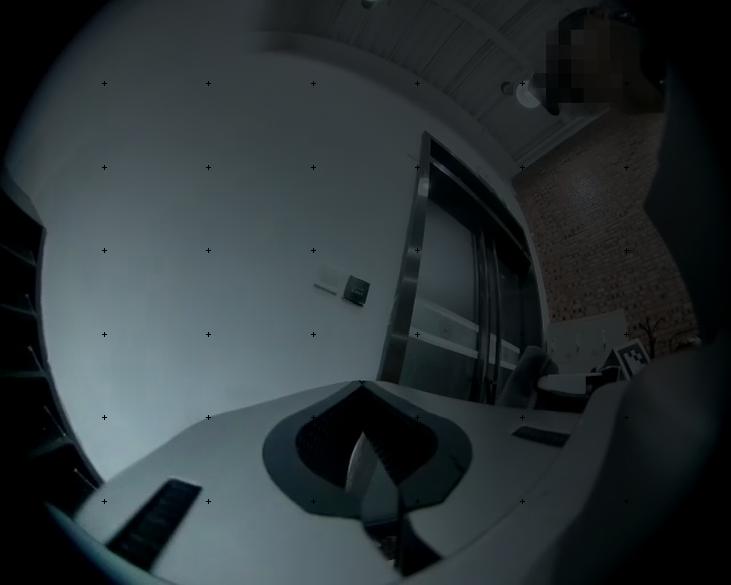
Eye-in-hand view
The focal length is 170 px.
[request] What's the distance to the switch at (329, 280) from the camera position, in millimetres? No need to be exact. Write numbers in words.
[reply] five hundred sixty-nine millimetres
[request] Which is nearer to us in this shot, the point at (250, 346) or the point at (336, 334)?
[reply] the point at (250, 346)
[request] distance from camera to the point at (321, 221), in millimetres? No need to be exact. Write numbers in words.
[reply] six hundred seventeen millimetres
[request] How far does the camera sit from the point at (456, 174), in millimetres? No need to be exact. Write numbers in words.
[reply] one thousand five hundred ten millimetres
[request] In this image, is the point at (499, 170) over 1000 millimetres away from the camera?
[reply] yep
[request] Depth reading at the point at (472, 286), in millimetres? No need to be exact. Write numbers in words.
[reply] one thousand two hundred twenty millimetres
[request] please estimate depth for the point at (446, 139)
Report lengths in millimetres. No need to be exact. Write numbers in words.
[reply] one thousand six hundred forty-eight millimetres
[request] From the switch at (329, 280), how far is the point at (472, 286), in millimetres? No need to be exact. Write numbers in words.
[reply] one thousand one hundred forty-nine millimetres
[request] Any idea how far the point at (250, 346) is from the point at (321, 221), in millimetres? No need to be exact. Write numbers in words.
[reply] four hundred eighty-seven millimetres
